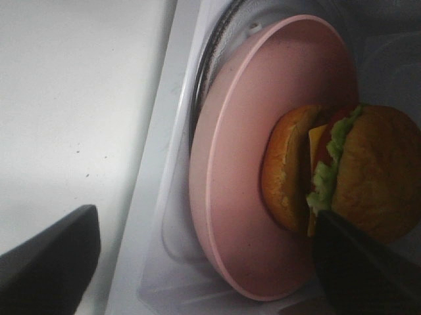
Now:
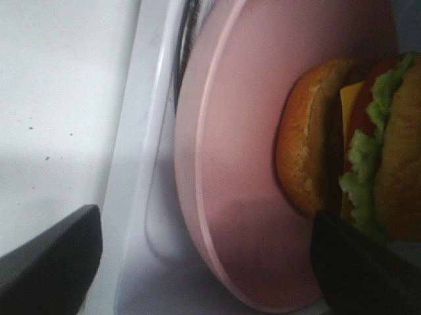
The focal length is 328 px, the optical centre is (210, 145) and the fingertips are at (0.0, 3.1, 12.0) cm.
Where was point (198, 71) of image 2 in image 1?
[208, 116]
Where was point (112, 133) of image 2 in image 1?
[137, 158]
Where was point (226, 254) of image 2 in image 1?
[223, 254]
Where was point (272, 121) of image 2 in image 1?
[259, 152]
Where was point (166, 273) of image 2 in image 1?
[178, 269]
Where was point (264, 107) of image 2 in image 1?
[254, 140]
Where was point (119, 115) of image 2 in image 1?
[143, 144]
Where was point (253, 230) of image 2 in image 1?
[242, 236]
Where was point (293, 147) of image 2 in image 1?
[274, 172]
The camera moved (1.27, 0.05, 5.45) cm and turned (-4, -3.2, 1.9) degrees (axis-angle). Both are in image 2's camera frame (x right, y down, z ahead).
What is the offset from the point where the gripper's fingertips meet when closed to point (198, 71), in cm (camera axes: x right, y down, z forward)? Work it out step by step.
Same point in image 1: (208, 116)
Lens distortion: small
Corrected for the turn = (208, 116) rotated by (4, 3.2, -1.9) degrees = (225, 92)
Shift in x = 225 - 198 = 27 px
Pixels from centre = 225 - 210 = 15 px
Depth = (focal length × move right - pixels from centre × move ahead) / shift = (328 × 1.27 - 15 × 5.45) / 27 = (416.56 - 81.75) / 27 = 334.81 / 27 = 12.4 cm
Right of the camera = (x - centre x) × depth / focal length = (198 - 210) × 12.4 / 328 = -0.5 cm
Down from the camera = (y - centre y) × depth / focal length = (71 - 145) × 12.4 / 328 = -2.8 cm
From the fingertips = (right, down, depth) - fingertips = (-0.5, -2.8, 12.4) - (0.0, 3.1, 12.0) = (-0.5, -5.9, 0.4) cm
If I closed now, would that point be between the fingertips? no
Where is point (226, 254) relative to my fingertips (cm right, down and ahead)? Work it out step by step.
Same point in image 1: (223, 254)
Lens distortion: small
Corrected for the turn = (223, 254) rotated by (4, 3.2, -1.9) degrees = (244, 229)
Shift in y = 229 - 254 = -25 px
Pixels from centre = 229 - 145 = 84 px
Depth = (focal length × move down - pixels from centre × move ahead) / shift = (328 × 0.05 - 84 × 5.45) / (-25) = (16.4 - 457.8) / (-25) = -441.4 / (-25) = 17.7 cm
Right of the camera = (x - centre x) × depth / focal length = (226 - 210) × 17.7 / 328 = 0.9 cm
Down from the camera = (y - centre y) × depth / focal length = (254 - 145) × 17.7 / 328 = 5.9 cm
From the fingertips = (right, down, depth) - fingertips = (0.9, 5.9, 17.7) - (0.0, 3.1, 12.0) = (0.9, 2.8, 5.7) cm
If I closed now, would that point be between the fingertips? no
